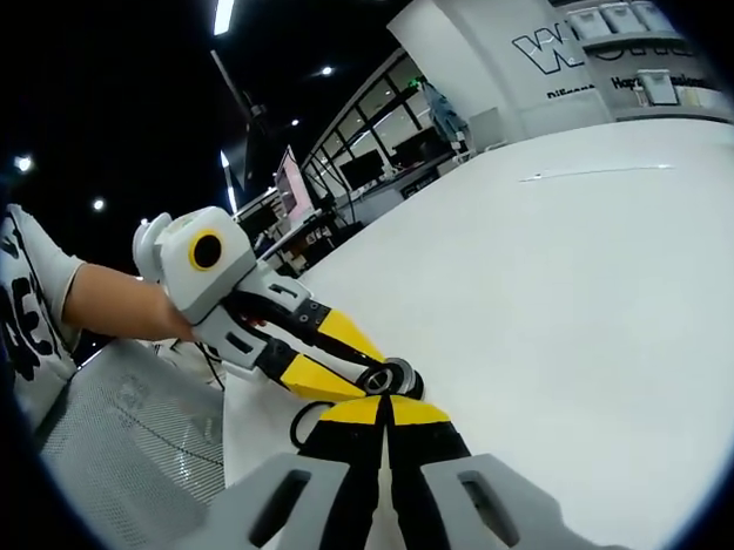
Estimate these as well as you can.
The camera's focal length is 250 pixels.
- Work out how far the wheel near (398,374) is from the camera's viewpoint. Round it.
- Approximately 0.13m.
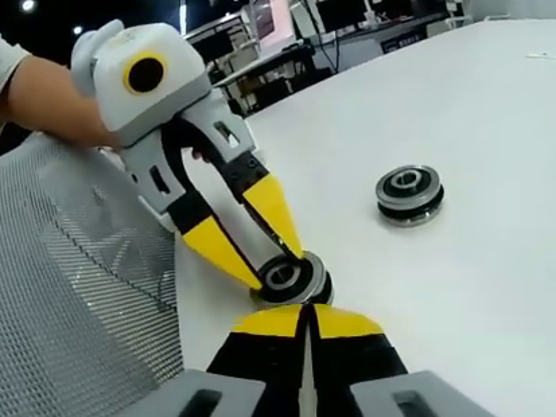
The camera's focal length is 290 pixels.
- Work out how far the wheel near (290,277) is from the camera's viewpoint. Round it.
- Approximately 0.15m.
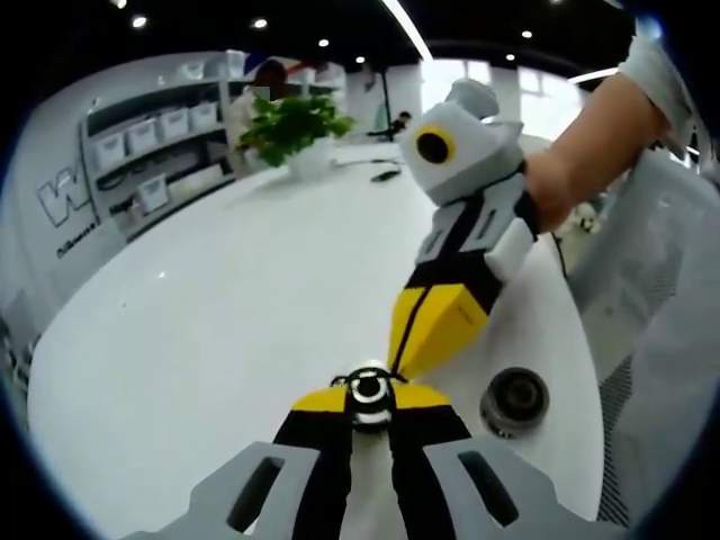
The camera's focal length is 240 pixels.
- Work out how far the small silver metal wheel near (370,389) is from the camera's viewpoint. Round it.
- Approximately 0.12m.
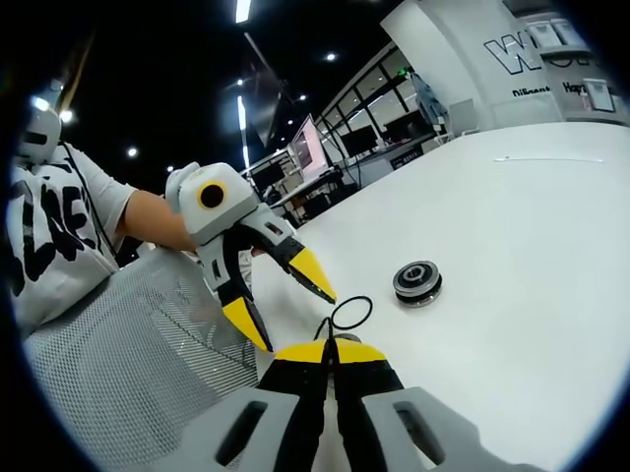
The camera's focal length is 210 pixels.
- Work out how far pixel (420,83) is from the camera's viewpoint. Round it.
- Approximately 1.34m.
